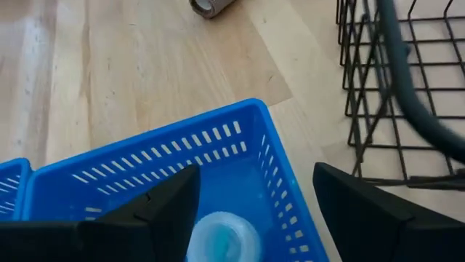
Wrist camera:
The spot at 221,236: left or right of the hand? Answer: Left
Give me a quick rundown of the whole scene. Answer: A wrist or gripper camera is looking down at a light wood surface, with dark gripper fingers at the bottom edge. A blue plastic basket with slotted sides sits below, holding a round whitish item with a teal center. A black wire mesh item is on the right, and part of a greyish cylindrical object shows at the top.
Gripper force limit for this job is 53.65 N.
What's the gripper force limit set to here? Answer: The gripper force limit is 53.65 N.
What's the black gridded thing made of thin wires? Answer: It looks like a wire mesh basket or rack.
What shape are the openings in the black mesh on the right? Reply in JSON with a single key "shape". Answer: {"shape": "rectangular"}
